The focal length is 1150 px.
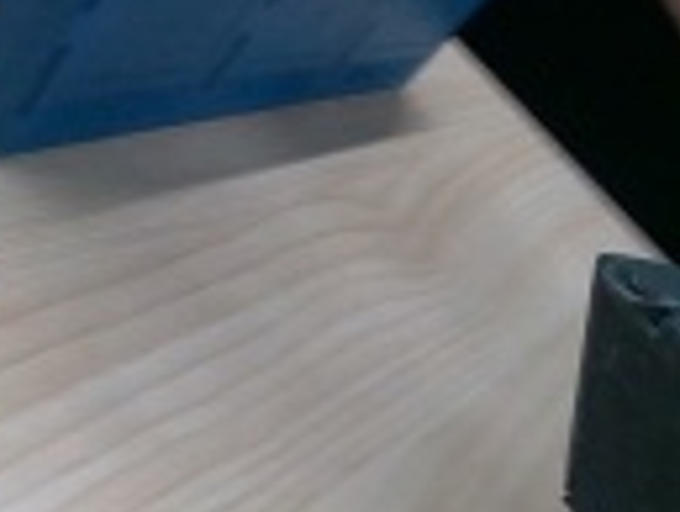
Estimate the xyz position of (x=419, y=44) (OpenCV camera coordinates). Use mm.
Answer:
(30, -84, 478)

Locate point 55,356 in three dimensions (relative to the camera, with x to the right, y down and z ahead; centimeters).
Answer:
(-6.8, 2.4, 26.5)

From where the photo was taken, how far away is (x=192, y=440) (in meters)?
0.276

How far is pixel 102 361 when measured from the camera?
27.5cm

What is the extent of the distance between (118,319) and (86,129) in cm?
6.6

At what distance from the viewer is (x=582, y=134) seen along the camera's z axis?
0.631 m

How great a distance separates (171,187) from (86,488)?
12.4cm

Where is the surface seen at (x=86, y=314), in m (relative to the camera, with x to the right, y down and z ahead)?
(-0.064, 0.015, 0.283)

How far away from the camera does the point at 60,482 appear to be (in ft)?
0.787

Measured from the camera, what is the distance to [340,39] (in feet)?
1.360

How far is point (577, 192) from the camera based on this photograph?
56.4cm

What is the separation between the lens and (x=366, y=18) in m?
0.415

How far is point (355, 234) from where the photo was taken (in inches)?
15.62

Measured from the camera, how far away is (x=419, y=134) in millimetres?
489
